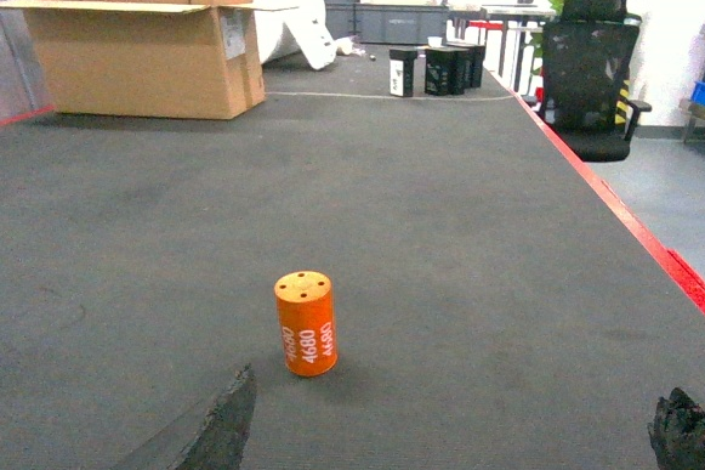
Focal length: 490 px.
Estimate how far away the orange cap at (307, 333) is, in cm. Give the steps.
True size: about 9.1 cm
Endpoints: (300, 270), (312, 377)
Size in pixels = sqrt((312 - 300)^2 + (377 - 270)^2) = 108 px
Depth = focal length * true size / size in pixels = 490 * 9.1 / 108 = 41.3 cm
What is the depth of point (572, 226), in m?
0.715
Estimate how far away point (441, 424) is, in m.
0.378
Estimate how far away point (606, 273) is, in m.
0.591
